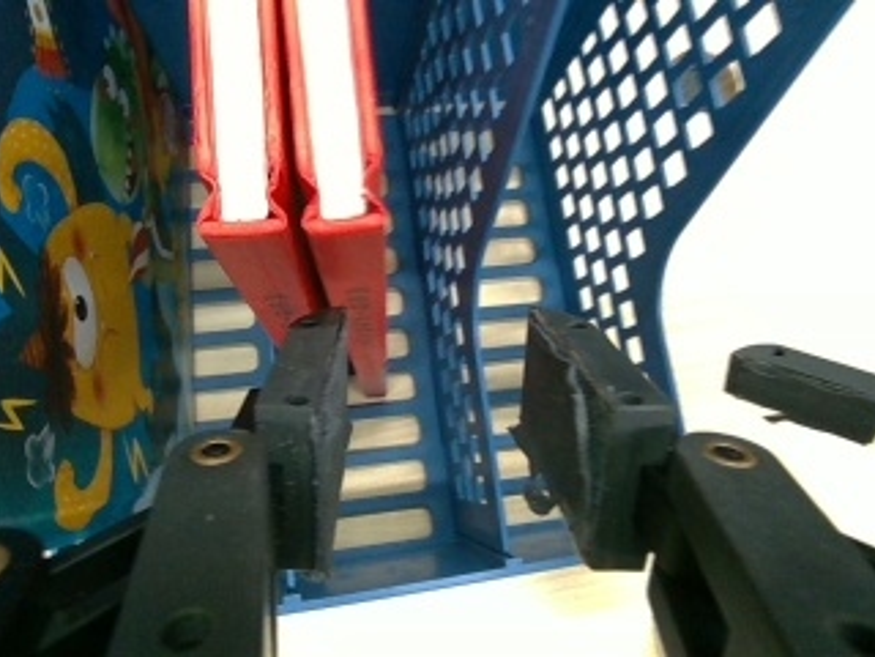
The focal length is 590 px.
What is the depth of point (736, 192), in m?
0.38
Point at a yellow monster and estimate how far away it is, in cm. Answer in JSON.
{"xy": [80, 349], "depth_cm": 18.9}
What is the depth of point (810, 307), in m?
0.36
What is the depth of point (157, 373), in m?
0.26
